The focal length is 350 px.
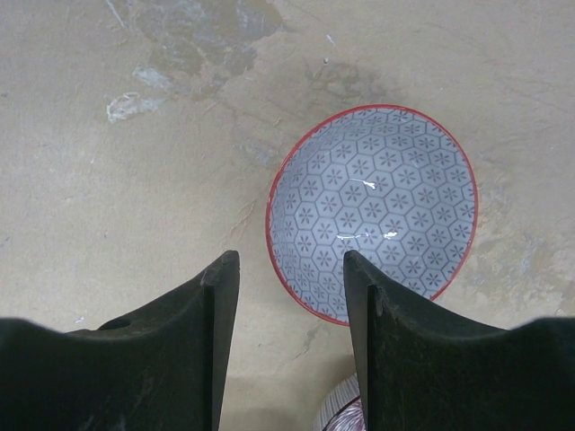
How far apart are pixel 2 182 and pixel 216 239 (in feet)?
0.408

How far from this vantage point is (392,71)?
8.96 inches

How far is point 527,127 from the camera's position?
0.254 meters

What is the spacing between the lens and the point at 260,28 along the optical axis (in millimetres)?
208

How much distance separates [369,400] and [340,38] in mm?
203

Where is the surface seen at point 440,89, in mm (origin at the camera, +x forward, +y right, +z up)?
(236, 99, 88)

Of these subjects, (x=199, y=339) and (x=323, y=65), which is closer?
(x=199, y=339)

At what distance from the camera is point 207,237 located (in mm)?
225

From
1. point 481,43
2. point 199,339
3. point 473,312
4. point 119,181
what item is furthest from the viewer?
point 473,312

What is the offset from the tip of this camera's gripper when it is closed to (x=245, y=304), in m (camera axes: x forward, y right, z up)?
(0.089, -0.031, -0.041)

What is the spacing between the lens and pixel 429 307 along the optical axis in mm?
86

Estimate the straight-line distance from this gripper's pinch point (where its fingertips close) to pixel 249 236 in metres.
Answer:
0.085

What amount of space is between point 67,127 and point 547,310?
374mm

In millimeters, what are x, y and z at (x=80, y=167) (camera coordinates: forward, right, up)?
(204, -124, 31)

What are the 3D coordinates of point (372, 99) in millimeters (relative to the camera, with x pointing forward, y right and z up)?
(228, 51, 79)

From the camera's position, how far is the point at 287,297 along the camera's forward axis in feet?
0.798

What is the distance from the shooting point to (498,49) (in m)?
0.239

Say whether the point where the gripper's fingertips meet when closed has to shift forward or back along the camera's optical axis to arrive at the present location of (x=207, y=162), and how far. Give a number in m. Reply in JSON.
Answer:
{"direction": "forward", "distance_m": 0.067}

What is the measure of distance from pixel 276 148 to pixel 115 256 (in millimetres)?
120

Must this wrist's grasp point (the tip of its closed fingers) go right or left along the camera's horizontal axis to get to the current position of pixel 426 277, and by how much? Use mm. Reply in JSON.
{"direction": "right", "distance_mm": 77}

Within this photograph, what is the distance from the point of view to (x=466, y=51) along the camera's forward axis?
23.5cm

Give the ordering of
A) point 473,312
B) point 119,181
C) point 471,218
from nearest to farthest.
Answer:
1. point 471,218
2. point 119,181
3. point 473,312

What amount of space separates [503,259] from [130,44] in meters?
0.295

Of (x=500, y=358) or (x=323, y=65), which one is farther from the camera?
(x=323, y=65)

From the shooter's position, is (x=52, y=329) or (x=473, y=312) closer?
(x=52, y=329)

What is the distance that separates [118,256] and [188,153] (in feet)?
0.252

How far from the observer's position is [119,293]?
0.221m
